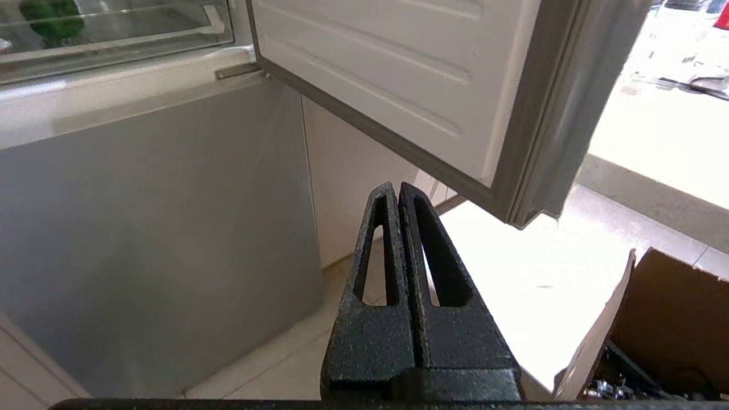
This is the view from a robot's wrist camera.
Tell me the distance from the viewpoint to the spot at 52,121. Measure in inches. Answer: It's roughly 19.5 in from the lens.
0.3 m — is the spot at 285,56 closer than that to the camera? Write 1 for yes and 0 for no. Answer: 0
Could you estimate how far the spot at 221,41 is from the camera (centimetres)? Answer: Depth: 64.2 cm.
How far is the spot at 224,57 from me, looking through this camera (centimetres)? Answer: Depth: 61.4 cm.
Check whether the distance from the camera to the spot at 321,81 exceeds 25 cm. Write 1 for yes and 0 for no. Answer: 1
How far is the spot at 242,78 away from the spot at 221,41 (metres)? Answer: Approximately 0.076 m.
